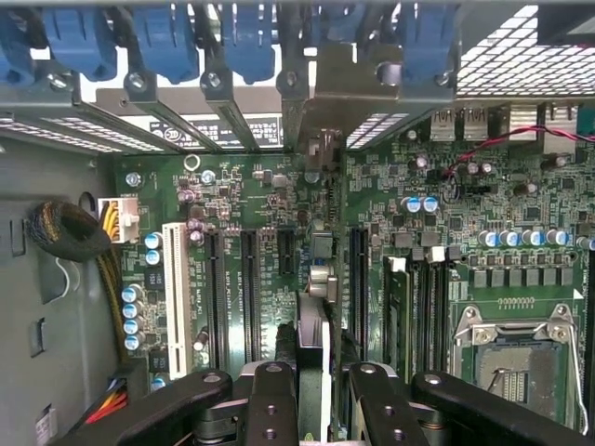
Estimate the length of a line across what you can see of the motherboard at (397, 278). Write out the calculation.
Physical size ≈ 27.5 cm
Endpoints: (123, 268), (588, 285)
Size in pixels = √((588 - 123)² + (285 - 268)²) = 465 px
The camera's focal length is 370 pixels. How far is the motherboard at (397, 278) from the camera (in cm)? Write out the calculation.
Distance from the camera = focal length × physical size / size in pixels = 370 × 27.5 / 465 = 21.9 cm
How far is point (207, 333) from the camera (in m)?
0.211
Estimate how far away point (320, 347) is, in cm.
12.5
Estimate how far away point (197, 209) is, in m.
0.205
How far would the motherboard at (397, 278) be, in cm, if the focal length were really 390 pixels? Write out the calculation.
Distance from the camera = focal length × physical size / size in pixels = 390 × 27.5 / 465 = 23.1 cm
